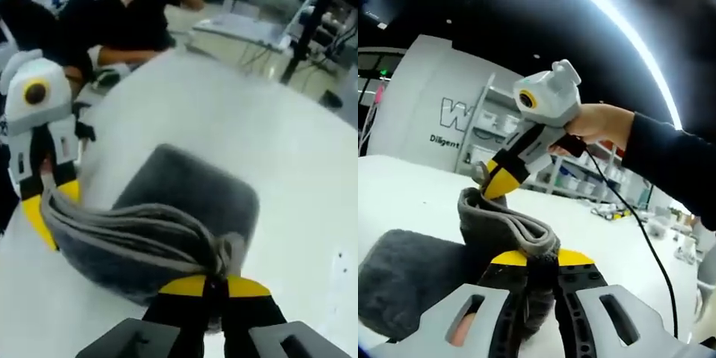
Question: Need to know the nearer one: the grey towel seen at (x=179, y=203) or the point at (x=329, y=179). Reply in plain English.
Answer: It looks like the grey towel seen at (x=179, y=203) is nearer.

Question: Depth to the point at (x=125, y=55), please. (Unit: mm) Reply in plain English.
Answer: 631 mm from the camera.

Question: which is nearer, the point at (x=295, y=96) or the point at (x=283, y=218)
Reply in plain English.
Answer: It looks like the point at (x=283, y=218) is nearer.

Question: What depth does the camera see the point at (x=259, y=182) at, in mm? Reply in plain English.
Answer: Roughly 307 mm from the viewpoint.

Question: How far from the camera would you say the point at (x=118, y=319) is, in mm? Reply in plain English.
Answer: Estimated at 198 mm.

Question: Please estimate how far the point at (x=125, y=55) lies from the grey towel seen at (x=179, y=203). (Unit: mm) Reply in plain English.
Answer: 687 mm

Question: Tell me the distance between the camera and the point at (x=121, y=315). (Unit: mm) Reply in plain English.
Answer: 201 mm, roughly.

Question: Distance, the point at (x=295, y=96) to the point at (x=283, y=218), in mm? Reply in plain English.
Answer: Somewhere around 408 mm.

